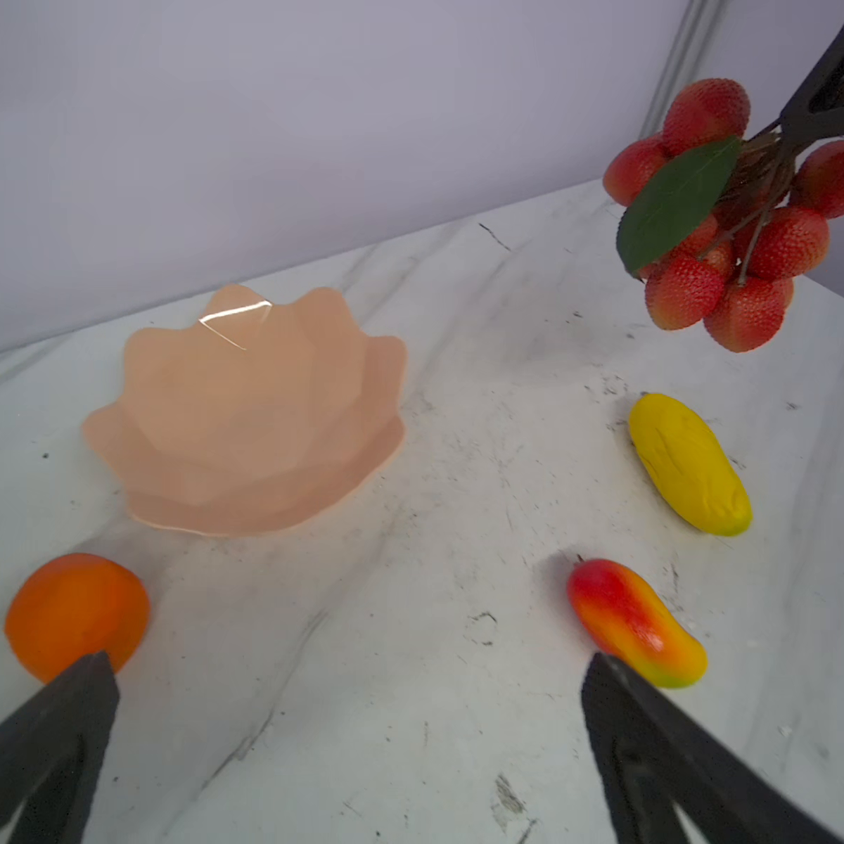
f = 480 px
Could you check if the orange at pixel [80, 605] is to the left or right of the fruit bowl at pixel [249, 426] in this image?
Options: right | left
left
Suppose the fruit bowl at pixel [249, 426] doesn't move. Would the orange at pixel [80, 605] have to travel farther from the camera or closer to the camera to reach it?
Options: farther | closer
farther
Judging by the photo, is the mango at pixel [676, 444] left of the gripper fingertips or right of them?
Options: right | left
right
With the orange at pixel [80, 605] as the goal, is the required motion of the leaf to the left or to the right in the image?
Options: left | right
left
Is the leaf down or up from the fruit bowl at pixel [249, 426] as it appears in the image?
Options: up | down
up
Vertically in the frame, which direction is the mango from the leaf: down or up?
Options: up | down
down
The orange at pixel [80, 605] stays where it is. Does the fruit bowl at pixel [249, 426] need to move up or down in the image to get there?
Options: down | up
down
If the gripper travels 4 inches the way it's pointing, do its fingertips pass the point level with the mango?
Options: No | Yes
No
